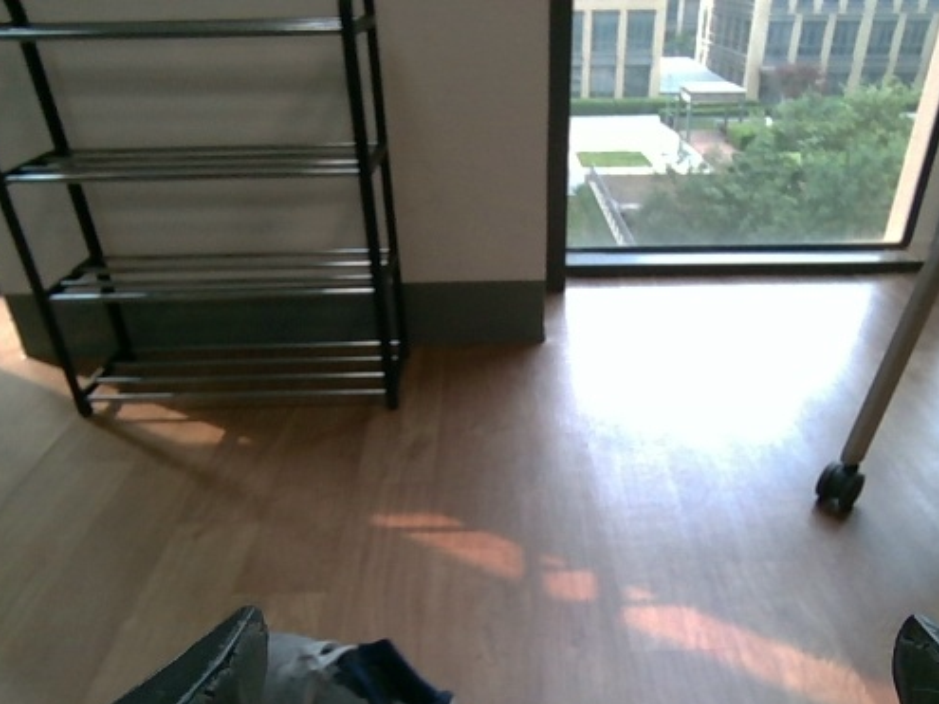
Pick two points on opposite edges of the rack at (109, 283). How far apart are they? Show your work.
Real size ≈ 54.7 cm
Edges: (0, 208), (390, 198)
Size in pixels = √((390 − 0)² + (208 − 198)²) = 390 px
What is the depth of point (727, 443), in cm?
109.2
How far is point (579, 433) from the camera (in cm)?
111.8
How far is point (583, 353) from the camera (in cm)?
135.6
